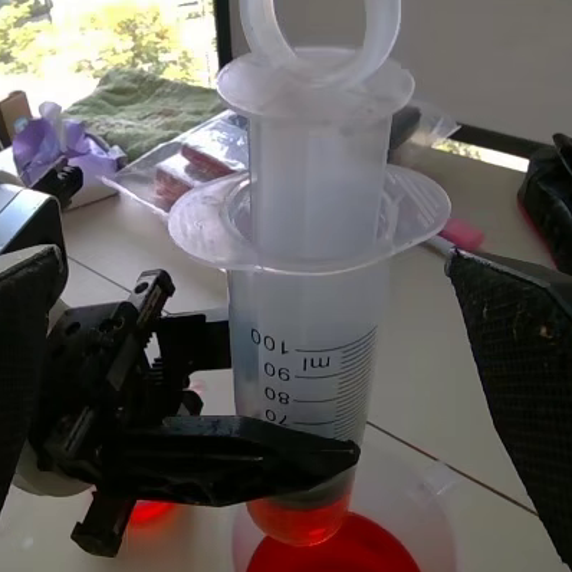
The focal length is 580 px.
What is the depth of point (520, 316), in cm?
7.9
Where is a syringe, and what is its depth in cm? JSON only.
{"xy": [311, 272], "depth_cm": 11.4}
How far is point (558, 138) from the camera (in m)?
0.507
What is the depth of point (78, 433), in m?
0.158
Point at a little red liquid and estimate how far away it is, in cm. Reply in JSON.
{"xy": [298, 518], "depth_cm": 17.2}
